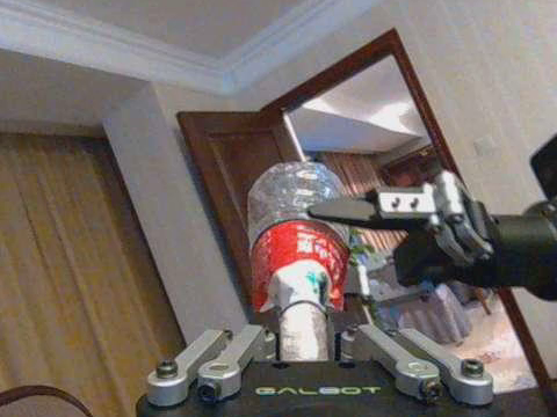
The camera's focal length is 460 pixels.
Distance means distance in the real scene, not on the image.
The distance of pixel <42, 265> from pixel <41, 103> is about 2.6 feet.
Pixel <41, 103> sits 7.1 feet from the camera.
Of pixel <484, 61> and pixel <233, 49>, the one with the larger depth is pixel <233, 49>.
